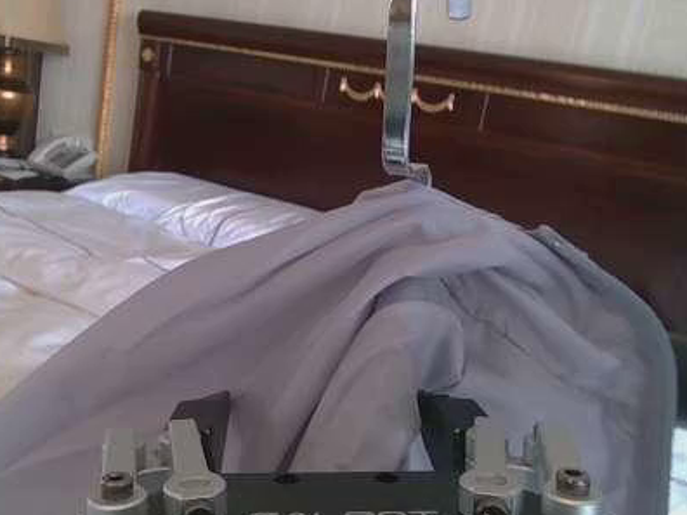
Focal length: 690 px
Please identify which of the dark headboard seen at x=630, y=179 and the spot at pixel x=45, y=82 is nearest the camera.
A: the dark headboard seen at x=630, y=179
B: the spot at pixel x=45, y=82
A: the dark headboard seen at x=630, y=179
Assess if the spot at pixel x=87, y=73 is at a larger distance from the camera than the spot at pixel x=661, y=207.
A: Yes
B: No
A: Yes
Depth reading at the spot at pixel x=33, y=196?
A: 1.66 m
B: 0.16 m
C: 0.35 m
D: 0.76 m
A: 1.66 m
